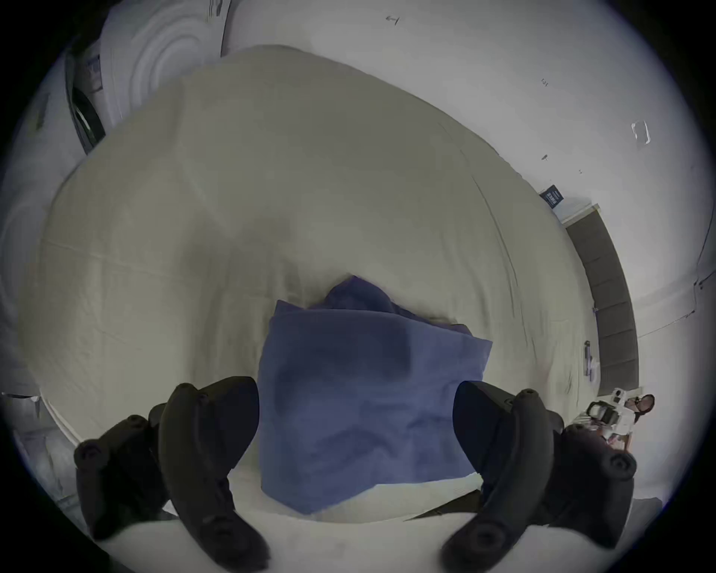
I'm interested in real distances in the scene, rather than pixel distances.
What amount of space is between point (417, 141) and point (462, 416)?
1.596ft

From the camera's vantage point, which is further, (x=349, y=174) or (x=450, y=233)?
(x=450, y=233)

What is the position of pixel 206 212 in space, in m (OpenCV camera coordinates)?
(-0.157, -0.077, 0.173)

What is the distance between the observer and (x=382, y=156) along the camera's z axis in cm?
30.0

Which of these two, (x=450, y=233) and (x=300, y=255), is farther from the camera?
(x=450, y=233)

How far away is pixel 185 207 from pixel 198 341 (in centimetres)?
14.0

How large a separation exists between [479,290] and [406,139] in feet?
1.066

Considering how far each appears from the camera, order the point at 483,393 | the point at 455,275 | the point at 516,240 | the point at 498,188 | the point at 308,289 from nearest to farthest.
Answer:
1. the point at 483,393
2. the point at 308,289
3. the point at 455,275
4. the point at 516,240
5. the point at 498,188

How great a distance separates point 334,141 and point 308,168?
0.084 m

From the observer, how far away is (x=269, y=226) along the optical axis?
19.6 centimetres

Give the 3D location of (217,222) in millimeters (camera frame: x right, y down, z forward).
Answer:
(-141, -65, 176)

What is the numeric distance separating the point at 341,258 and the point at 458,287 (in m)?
0.167

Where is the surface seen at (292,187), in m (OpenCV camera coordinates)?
(-0.076, -0.115, 0.219)

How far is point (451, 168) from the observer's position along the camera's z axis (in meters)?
0.388

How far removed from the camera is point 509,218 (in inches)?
17.52

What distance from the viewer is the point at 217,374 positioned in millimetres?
142

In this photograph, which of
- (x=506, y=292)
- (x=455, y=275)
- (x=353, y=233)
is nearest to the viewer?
(x=353, y=233)

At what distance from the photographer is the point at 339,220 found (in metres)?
0.230

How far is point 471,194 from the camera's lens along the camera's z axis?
15.07 inches

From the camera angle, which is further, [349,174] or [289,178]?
[349,174]

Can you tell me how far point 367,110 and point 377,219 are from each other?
313 millimetres

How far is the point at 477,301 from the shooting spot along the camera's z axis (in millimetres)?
279

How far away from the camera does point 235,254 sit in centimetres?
17.6
